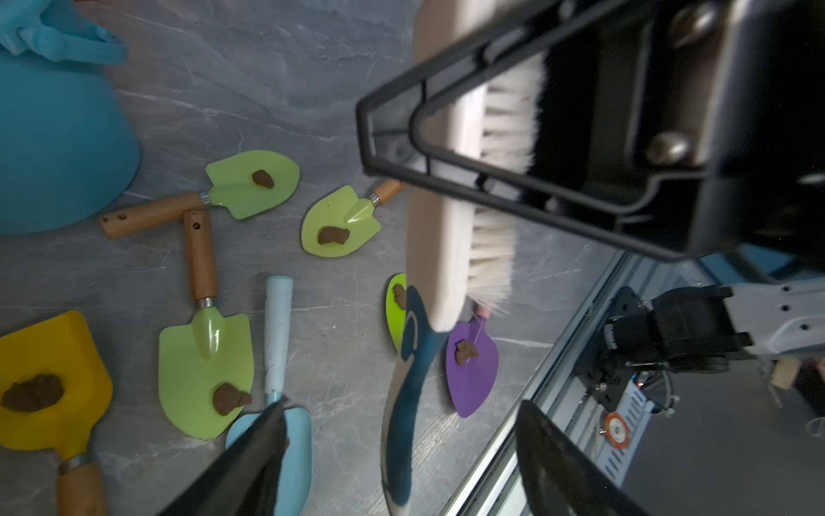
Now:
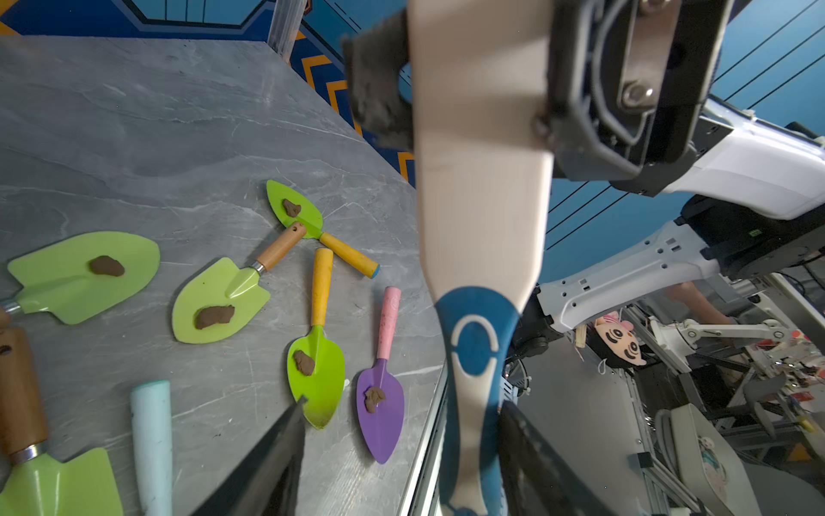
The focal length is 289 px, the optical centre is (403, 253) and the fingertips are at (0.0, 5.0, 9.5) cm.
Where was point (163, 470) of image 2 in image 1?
[281, 346]
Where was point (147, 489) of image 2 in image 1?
[269, 356]
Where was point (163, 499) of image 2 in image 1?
[279, 368]
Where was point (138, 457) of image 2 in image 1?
[266, 331]
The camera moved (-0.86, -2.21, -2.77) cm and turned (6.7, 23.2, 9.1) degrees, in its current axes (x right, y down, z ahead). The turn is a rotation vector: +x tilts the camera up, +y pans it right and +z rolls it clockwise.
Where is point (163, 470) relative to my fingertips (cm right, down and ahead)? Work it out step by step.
Same point in image 1: (281, 346)
Lens distortion: small
Corrected for the turn = (281, 346) rotated by (-6.7, -23.2, -9.1) degrees = (118, 461)
Parallax in x = 118 - 163 = -45 px
Pixels from centre = 118 - 403 = -285 px
Depth = (focal length · move right - pixels from centre · move ahead) / parallax = (289 · (-0.86) - (-285) · (-2.77)) / (-45) = (-248.54 - 789.45) / (-45) = -1037.99 / (-45) = 23.1 cm
Right of the camera ≈ -19.2 cm
Down from the camera ≈ 16.3 cm
From the fingertips = (right, down, depth) - fingertips = (-19.2, 16.3, 23.1) - (0.0, 5.0, 9.5) = (-19.2, 11.3, 13.6) cm
Is that point where the fingertips would close? no
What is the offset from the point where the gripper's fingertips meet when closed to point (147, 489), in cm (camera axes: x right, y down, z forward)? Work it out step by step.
Same point in image 1: (269, 356)
Lens distortion: small
Corrected for the turn = (269, 356) rotated by (-6.7, -23.2, -9.1) degrees = (97, 483)
Parallax in x = 97 - 147 = -50 px
Pixels from centre = 97 - 403 = -306 px
Depth = (focal length · move right - pixels from centre · move ahead) / parallax = (289 · (-0.86) - (-306) · (-2.77)) / (-50) = (-248.54 - 847.62) / (-50) = -1096.16 / (-50) = 21.9 cm
Right of the camera ≈ -19.4 cm
Down from the camera ≈ 16.8 cm
From the fingertips = (right, down, depth) - fingertips = (-19.4, 16.8, 21.9) - (0.0, 5.0, 9.5) = (-19.4, 11.8, 12.4) cm
Is that point where the fingertips would close? no
